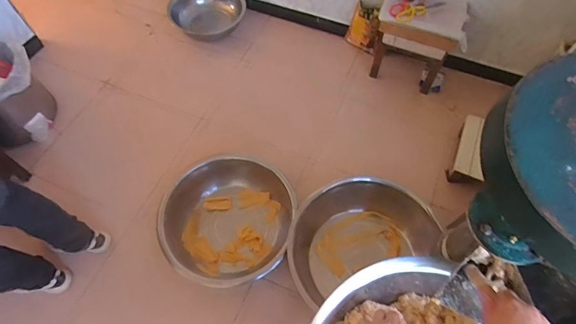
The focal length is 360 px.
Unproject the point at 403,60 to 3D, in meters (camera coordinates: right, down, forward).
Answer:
(0.588, -0.515, 1.832)

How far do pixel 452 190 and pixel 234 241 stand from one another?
0.96 meters

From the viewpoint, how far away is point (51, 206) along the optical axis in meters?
1.23

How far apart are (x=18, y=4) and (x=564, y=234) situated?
9.054 ft

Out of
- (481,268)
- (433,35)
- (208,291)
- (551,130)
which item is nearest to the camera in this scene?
(551,130)

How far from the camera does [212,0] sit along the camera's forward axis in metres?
2.06

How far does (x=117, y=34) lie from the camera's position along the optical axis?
208.5 cm

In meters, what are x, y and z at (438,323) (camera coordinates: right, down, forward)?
(0.273, 0.294, 0.653)

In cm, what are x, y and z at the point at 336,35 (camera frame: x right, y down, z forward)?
(26.8, -70.7, 200.3)

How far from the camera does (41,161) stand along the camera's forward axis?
164.6 cm

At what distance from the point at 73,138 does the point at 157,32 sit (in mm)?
748

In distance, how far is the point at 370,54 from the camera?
1.91m

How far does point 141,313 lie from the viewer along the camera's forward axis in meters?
1.42

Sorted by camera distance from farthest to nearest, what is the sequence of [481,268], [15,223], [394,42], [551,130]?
[394,42], [15,223], [481,268], [551,130]

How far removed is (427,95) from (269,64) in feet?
2.85

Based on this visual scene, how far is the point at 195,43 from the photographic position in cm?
203.1

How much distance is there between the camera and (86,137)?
5.868 feet

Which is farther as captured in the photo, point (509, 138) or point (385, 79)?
point (385, 79)

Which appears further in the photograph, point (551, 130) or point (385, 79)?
point (385, 79)

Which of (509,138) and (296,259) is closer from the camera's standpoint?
(509,138)

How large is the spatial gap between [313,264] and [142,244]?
0.71 m

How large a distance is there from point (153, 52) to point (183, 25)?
0.766ft

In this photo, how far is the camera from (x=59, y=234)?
126.7 cm
